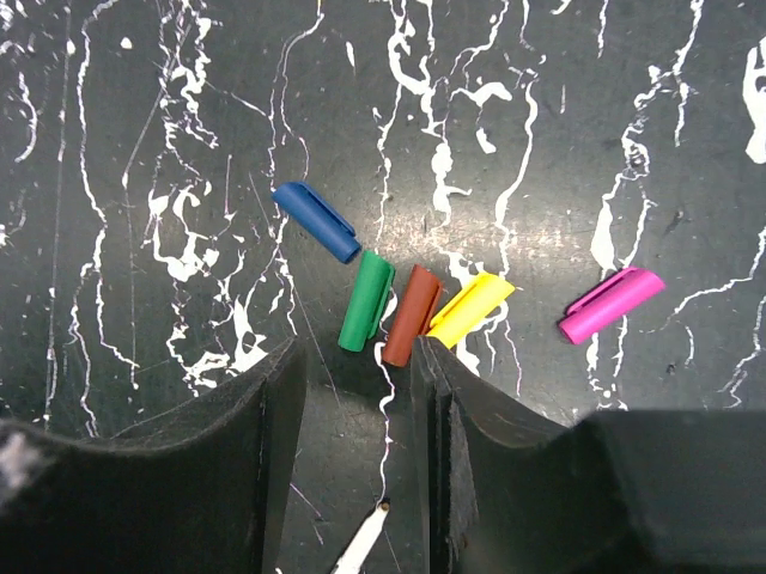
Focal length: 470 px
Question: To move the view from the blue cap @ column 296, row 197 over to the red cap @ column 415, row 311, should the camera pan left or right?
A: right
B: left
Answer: A: right

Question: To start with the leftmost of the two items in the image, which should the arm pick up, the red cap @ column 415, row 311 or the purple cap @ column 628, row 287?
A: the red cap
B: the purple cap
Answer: A: the red cap

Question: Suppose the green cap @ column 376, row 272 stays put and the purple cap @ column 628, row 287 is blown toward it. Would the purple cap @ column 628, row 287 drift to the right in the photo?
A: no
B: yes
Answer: A: no

